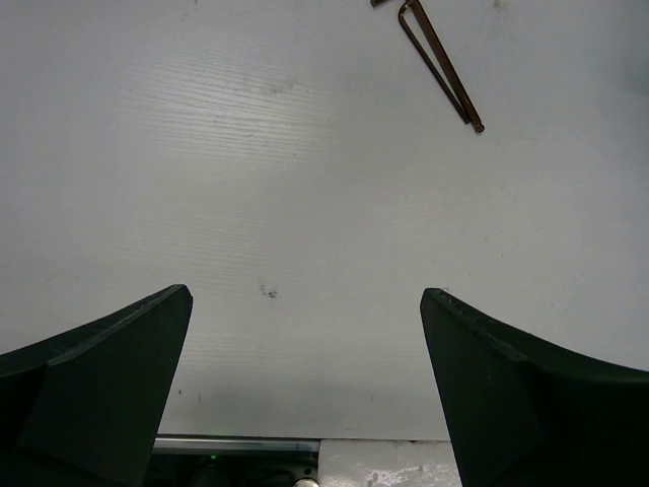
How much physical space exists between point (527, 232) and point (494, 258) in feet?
0.14

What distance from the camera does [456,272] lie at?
387 mm

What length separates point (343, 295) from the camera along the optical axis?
0.37 m

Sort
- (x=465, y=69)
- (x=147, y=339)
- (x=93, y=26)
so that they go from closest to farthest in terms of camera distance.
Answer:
(x=147, y=339)
(x=93, y=26)
(x=465, y=69)

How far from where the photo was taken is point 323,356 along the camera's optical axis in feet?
1.23

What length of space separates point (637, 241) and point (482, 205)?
0.594ft

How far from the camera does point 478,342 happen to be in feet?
0.32

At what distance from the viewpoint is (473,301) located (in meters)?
0.39

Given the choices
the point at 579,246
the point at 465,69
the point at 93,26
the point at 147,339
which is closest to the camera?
the point at 147,339

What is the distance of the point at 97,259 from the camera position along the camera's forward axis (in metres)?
0.34

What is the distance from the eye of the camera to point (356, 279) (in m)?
0.37

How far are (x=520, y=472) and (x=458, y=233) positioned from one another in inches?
12.82

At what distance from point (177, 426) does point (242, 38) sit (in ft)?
1.16

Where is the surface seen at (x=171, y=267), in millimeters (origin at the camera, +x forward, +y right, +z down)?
(351, -132, 15)

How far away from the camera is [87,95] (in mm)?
334

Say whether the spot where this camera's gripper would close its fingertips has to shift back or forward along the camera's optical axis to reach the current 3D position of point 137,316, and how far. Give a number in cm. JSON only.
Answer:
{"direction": "back", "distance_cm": 4.0}

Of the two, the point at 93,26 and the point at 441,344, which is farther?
the point at 93,26

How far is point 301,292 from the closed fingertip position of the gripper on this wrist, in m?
0.22

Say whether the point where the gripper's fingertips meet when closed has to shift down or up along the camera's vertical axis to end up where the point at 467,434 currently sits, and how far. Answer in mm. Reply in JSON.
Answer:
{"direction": "down", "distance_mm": 33}

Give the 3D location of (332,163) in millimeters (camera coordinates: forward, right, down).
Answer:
(365, 11, -79)

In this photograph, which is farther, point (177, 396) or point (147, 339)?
point (177, 396)

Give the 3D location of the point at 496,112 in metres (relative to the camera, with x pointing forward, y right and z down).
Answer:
(0.383, 0.172, -0.134)

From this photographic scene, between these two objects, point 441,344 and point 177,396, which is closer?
point 441,344

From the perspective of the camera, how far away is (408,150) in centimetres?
37.4

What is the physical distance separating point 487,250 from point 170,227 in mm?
300

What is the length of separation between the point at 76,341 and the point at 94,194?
29.4 cm

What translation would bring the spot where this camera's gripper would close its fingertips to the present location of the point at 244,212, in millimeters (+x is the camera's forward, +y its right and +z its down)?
(208, -62, -50)
